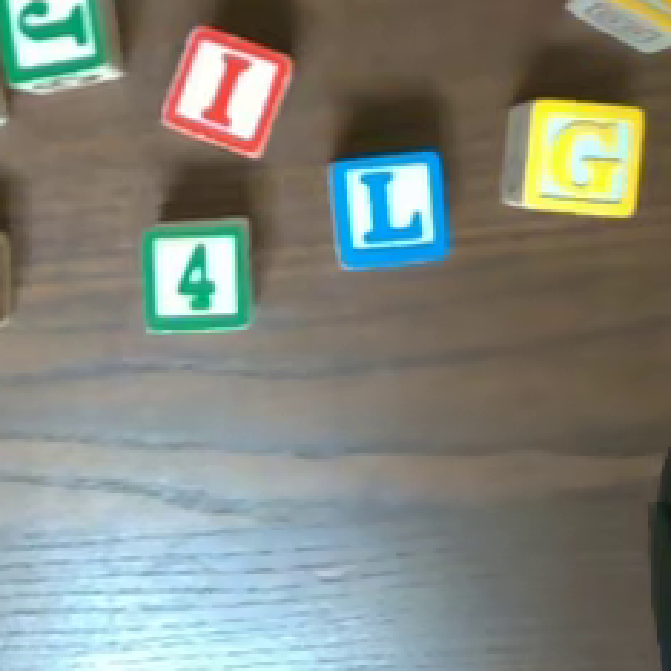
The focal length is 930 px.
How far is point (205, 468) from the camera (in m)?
0.300
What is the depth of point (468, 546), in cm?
29.3
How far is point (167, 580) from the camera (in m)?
0.303
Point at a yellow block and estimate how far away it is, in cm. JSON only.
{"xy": [574, 141], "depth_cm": 25.6}
